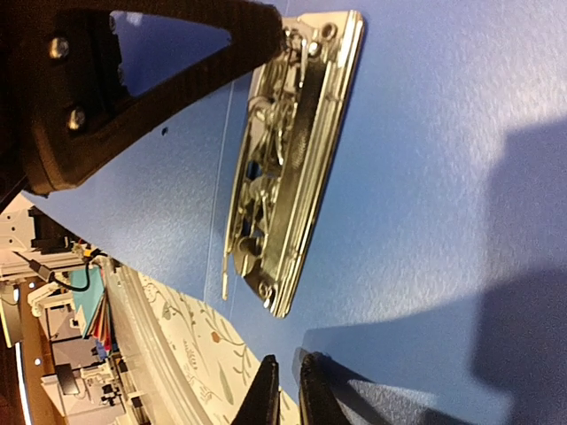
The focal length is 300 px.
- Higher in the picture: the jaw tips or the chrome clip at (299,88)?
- the chrome clip at (299,88)
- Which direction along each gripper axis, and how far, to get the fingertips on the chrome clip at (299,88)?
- 0.3 cm right / 8.4 cm up / 2.8 cm forward
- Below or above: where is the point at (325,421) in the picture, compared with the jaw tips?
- below
